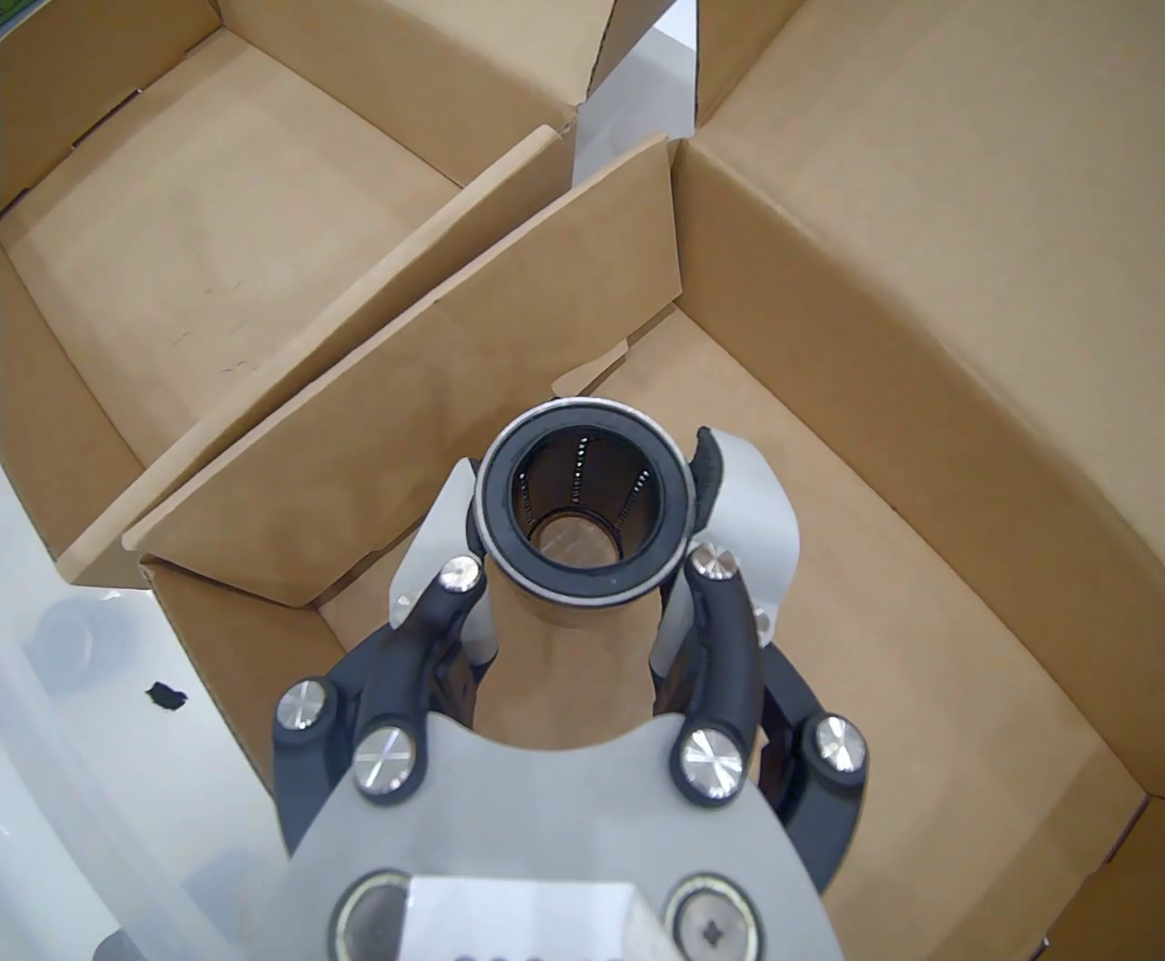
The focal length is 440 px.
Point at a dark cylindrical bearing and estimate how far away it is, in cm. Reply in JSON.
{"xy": [592, 461], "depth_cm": 11.8}
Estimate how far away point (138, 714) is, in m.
0.168
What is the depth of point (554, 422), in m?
0.103
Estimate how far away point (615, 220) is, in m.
0.141
